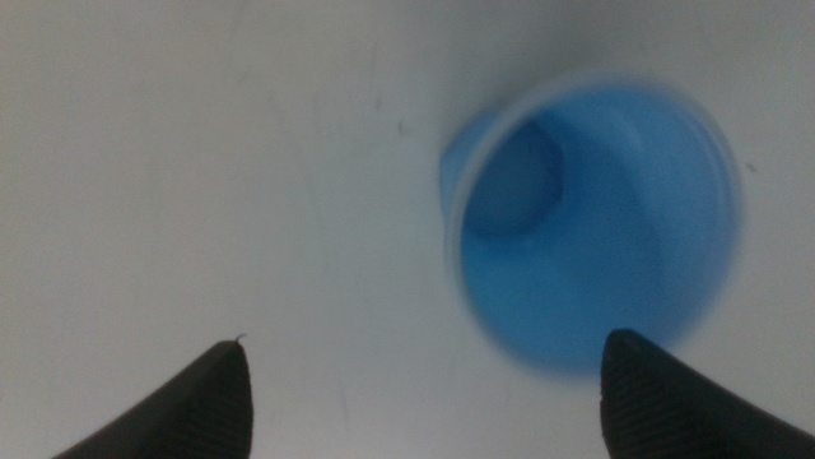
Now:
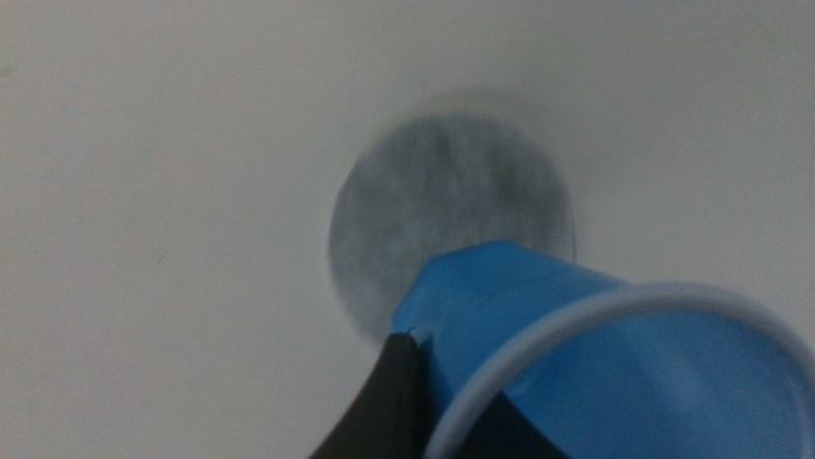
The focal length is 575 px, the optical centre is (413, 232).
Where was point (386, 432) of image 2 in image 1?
on the gripper
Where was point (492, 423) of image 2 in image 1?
on the gripper
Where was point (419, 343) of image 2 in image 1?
on the gripper
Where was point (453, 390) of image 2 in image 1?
on the gripper
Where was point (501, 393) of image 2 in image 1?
on the gripper
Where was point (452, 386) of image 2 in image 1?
on the gripper
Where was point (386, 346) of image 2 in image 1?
on the gripper
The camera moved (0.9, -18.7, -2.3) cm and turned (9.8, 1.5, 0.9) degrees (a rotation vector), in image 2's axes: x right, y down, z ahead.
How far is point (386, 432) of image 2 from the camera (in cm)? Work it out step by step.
Same point in image 1: it moves with the camera, so can't triangulate
Depth ≈ 7.9 cm
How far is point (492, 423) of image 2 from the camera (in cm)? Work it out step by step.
Same point in image 1: it moves with the camera, so can't triangulate
Depth ≈ 8.1 cm
